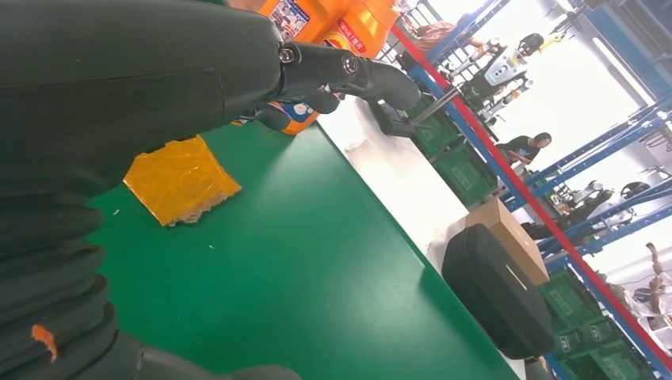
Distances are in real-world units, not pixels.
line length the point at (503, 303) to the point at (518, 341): 8.2 cm
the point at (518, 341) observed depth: 69.0 cm
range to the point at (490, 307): 69.5 cm
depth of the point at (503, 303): 69.5 cm
